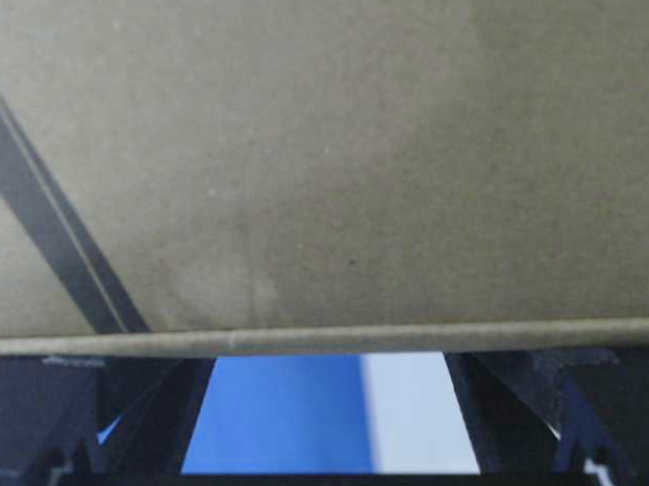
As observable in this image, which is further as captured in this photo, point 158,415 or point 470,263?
point 158,415

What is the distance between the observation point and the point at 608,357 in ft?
0.290

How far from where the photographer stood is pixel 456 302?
91mm

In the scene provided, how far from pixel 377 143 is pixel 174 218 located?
0.028 meters

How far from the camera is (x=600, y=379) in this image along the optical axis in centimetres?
8.6

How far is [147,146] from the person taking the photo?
8.2cm

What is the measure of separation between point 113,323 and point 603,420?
6.5 cm

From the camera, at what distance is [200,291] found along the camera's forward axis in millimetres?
92

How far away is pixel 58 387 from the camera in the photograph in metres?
0.089

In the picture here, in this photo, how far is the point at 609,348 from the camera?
91mm

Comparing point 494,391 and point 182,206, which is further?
point 494,391

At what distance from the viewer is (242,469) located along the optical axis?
0.319m

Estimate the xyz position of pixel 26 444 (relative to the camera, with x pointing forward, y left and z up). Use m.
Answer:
(0.079, 0.035, -0.024)

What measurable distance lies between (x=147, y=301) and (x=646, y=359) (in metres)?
0.066

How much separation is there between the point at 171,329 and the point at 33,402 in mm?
20

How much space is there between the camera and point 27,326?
0.311ft

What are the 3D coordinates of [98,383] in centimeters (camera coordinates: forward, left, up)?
(9.1, 3.1, -1.9)

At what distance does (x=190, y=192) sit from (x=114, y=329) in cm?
2.5

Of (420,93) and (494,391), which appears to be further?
(494,391)

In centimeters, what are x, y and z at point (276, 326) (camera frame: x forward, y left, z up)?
(9.4, 0.7, -1.2)
